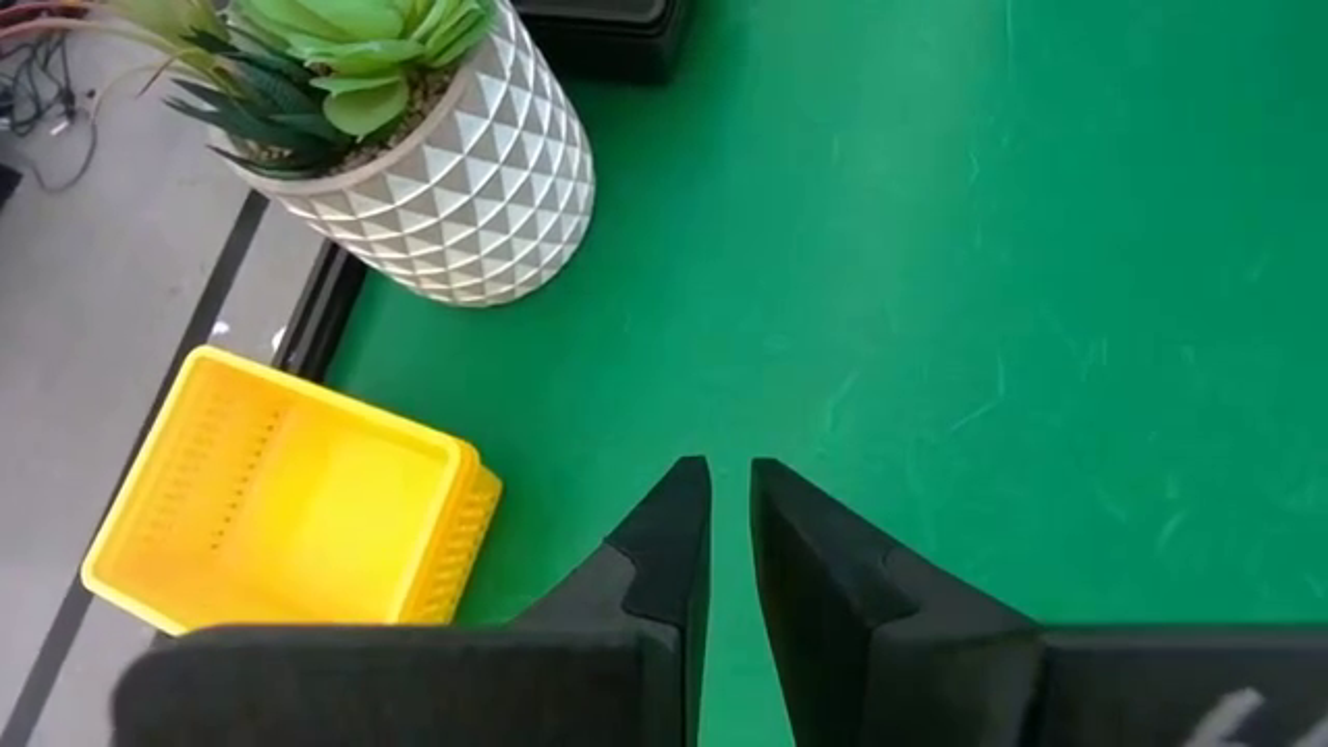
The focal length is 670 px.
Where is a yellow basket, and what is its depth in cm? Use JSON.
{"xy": [301, 511], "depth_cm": 34.1}
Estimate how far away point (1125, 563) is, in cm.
26.2
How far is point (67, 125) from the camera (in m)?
1.873
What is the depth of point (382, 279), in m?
0.384
